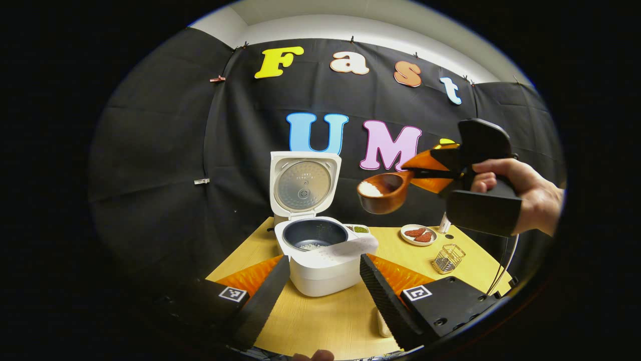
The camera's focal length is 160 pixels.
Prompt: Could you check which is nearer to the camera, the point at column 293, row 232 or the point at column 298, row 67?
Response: The point at column 293, row 232

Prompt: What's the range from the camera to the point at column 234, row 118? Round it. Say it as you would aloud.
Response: Seventy-eight centimetres

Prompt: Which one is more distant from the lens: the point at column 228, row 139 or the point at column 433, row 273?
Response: The point at column 228, row 139

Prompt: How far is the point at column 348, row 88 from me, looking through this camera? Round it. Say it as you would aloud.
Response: Seventy-five centimetres

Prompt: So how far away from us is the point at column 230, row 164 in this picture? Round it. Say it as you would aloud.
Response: Eighty-three centimetres

